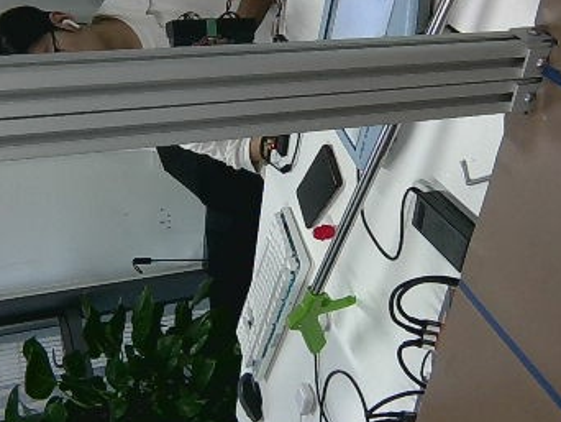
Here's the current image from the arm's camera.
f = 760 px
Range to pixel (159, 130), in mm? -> 511 mm
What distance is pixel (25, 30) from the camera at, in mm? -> 1445 mm
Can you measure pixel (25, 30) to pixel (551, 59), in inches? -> 44.2 in
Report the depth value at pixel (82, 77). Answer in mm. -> 472 mm
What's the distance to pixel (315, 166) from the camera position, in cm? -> 121.5 cm
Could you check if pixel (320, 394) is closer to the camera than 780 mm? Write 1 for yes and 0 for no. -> 0
